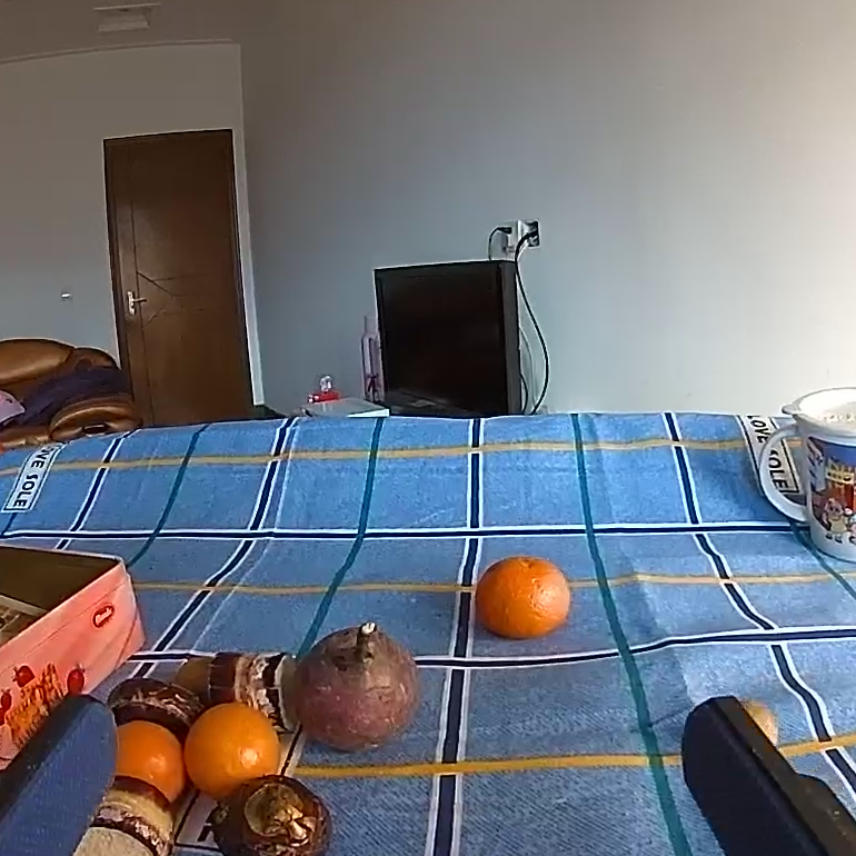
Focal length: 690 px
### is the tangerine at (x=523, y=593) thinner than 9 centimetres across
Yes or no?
yes

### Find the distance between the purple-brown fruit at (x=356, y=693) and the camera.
24.2 centimetres

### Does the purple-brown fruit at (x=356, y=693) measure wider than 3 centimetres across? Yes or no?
yes

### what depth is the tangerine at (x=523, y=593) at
32.4 centimetres

